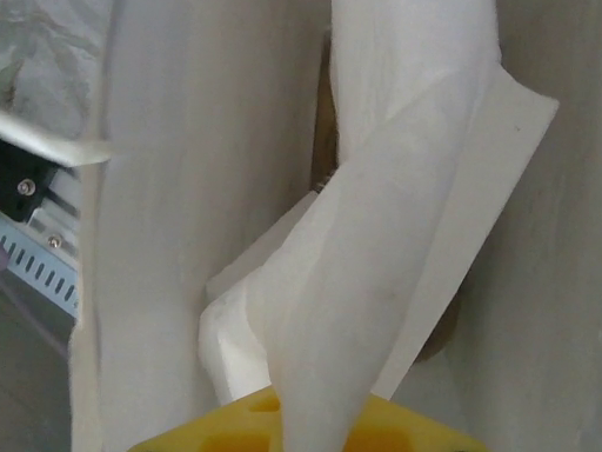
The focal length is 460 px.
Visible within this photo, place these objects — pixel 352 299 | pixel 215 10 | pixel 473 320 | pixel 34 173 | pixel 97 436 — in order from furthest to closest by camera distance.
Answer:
pixel 34 173 > pixel 473 320 > pixel 215 10 > pixel 97 436 > pixel 352 299

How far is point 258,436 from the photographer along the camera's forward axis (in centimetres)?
7.1

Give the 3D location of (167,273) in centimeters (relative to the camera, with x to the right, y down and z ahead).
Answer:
(-3.9, 1.4, 13.5)

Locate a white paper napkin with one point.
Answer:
(390, 181)

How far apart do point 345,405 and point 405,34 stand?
2.62 inches

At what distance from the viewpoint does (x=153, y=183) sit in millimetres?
125

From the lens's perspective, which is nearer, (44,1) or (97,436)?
(97,436)

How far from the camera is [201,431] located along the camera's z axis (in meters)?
0.07

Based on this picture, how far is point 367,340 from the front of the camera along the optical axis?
0.07m

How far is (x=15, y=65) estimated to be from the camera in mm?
376

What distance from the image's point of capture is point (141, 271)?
0.401 feet

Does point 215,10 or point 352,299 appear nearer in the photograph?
point 352,299

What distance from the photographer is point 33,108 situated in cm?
38.0

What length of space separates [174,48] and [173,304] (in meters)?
0.07

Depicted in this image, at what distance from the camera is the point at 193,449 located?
0.07 m

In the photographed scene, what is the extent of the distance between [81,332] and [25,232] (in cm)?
36.0

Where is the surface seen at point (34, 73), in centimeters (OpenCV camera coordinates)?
(-21.9, -12.5, 37.4)

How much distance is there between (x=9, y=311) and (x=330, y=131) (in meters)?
0.35

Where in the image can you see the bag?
[156,181]
